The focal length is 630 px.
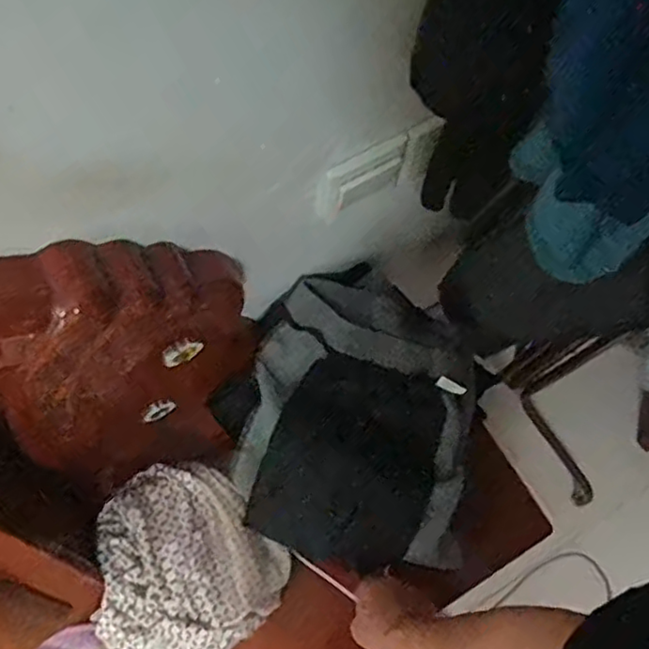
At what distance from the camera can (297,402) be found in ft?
2.335

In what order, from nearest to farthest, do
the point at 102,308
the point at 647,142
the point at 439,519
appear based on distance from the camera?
1. the point at 647,142
2. the point at 102,308
3. the point at 439,519

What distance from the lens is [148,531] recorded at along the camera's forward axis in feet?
2.204

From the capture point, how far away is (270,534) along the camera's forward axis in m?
0.702

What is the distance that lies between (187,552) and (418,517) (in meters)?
0.255

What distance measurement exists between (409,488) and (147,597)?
30.0 cm

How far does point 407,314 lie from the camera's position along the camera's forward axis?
30.99 inches

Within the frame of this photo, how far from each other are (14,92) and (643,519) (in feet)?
4.703

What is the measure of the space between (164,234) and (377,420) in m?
0.340

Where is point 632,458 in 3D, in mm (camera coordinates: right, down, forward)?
(672, 293, 1361)

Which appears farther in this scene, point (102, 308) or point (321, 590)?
point (321, 590)

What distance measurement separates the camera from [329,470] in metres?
0.703

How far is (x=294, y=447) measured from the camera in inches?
27.70

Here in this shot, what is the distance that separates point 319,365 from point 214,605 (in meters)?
0.283

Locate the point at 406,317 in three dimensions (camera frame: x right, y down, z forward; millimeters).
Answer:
(102, -8, 782)

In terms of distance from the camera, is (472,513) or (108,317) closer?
(108,317)

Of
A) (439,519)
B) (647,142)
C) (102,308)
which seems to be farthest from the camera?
(439,519)

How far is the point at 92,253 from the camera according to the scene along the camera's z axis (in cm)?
45.6

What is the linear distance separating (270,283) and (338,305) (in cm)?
9.6

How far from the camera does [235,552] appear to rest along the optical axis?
0.684 meters

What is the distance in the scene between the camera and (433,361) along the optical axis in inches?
29.99

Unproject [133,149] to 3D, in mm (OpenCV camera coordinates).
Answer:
(-214, -196, 706)
